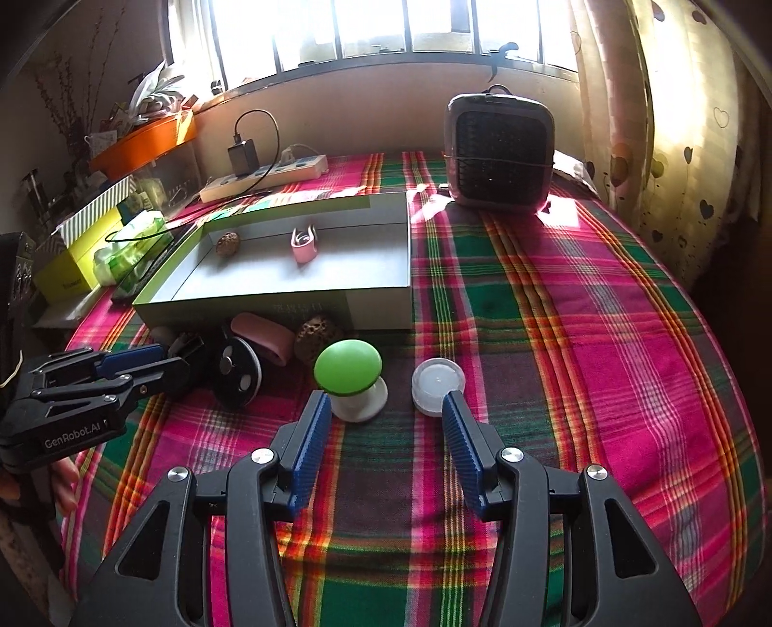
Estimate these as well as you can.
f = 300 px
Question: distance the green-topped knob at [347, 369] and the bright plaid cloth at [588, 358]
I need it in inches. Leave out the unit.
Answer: 6

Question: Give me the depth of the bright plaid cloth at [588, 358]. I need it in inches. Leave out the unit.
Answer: 6

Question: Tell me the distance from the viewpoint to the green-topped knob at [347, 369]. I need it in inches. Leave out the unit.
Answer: 6

